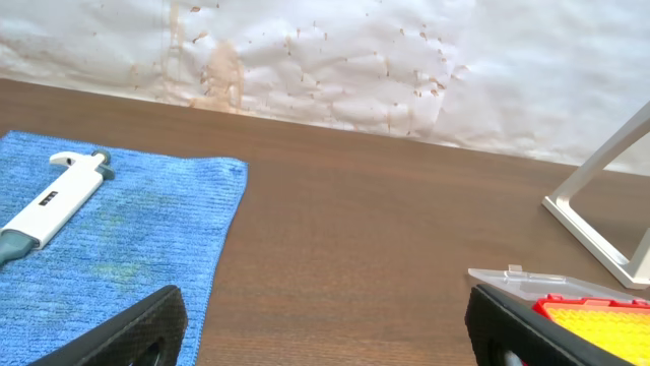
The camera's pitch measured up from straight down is 58 degrees.
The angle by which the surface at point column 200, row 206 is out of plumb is 89 degrees.
